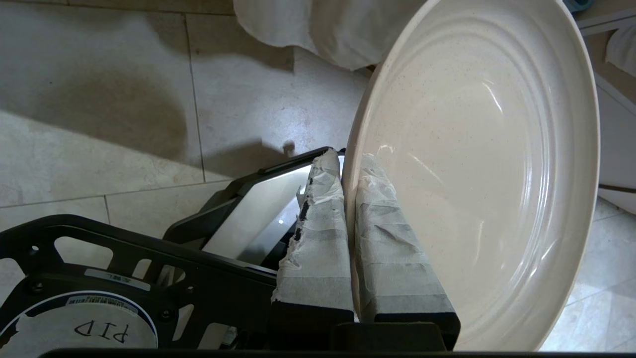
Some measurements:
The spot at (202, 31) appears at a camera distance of 62.8 cm.
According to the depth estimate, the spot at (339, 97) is 75.9 cm from the camera.
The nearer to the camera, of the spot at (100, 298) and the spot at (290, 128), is the spot at (100, 298).
